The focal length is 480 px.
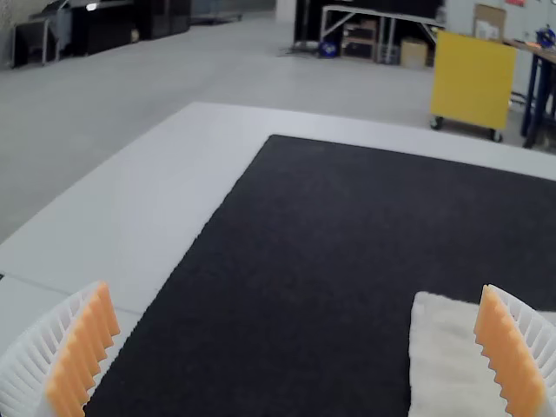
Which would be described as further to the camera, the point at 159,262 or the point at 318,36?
the point at 318,36

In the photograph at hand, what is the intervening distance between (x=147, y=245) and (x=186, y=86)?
4.524m

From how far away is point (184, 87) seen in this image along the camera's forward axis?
15.294 feet

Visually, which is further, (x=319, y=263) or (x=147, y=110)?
(x=147, y=110)

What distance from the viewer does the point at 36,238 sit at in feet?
1.693

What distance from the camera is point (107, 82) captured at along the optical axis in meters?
4.833

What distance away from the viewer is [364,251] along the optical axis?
0.547 meters

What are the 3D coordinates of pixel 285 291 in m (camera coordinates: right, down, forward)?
(-0.014, 0.073, 0.469)

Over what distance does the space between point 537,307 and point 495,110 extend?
3.732 m

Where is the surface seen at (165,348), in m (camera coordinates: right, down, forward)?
(-0.113, 0.111, 0.378)

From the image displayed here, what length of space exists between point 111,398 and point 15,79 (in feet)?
21.671

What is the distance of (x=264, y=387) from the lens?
35.1cm

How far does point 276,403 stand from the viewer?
1.107 ft

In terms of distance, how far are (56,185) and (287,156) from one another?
7.190 feet

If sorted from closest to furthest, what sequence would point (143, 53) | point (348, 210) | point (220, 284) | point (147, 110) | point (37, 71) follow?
point (220, 284) < point (348, 210) < point (147, 110) < point (37, 71) < point (143, 53)

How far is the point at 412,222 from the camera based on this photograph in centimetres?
62.3

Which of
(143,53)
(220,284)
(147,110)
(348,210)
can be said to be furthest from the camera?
(143,53)

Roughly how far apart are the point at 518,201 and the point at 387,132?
0.374 metres

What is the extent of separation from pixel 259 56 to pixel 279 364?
6.740 meters

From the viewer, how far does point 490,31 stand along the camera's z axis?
3.511 metres

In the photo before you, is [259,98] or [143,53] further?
[143,53]

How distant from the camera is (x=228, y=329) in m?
0.409

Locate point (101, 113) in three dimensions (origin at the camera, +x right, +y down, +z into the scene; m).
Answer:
(-1.725, -0.903, 3.760)
